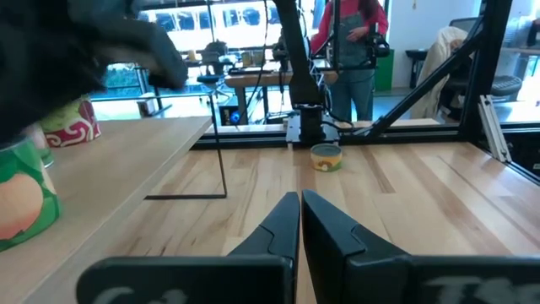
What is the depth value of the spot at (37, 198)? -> 6.8 inches
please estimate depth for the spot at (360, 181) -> 19.9 inches
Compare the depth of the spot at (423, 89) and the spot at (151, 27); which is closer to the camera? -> The spot at (151, 27)
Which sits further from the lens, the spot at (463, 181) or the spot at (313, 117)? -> The spot at (313, 117)
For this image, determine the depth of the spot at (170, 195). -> 19.4 inches
